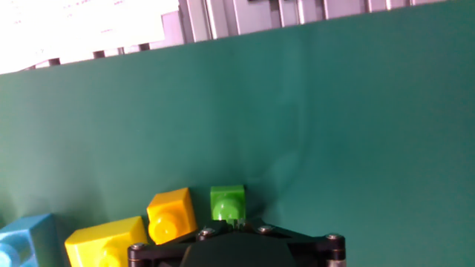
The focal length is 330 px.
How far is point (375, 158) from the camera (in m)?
0.325
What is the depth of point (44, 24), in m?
0.290
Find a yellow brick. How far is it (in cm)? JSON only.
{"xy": [98, 244], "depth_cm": 28.5}
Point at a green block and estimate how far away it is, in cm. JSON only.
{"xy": [228, 196], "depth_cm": 30.1}
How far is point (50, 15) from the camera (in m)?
0.289
